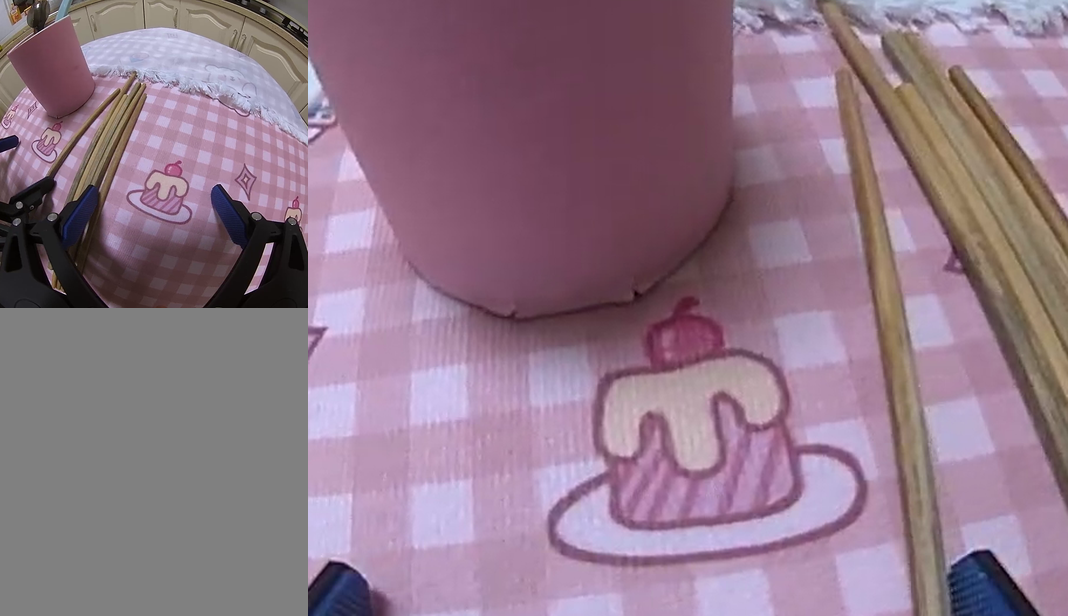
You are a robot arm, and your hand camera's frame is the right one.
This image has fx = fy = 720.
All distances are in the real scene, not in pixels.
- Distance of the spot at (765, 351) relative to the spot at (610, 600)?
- 0.056 m
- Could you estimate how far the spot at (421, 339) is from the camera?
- 0.141 m
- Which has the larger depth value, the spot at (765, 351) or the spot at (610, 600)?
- the spot at (765, 351)
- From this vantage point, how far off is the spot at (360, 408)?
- 0.131 m
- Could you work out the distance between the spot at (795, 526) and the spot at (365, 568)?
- 0.077 m
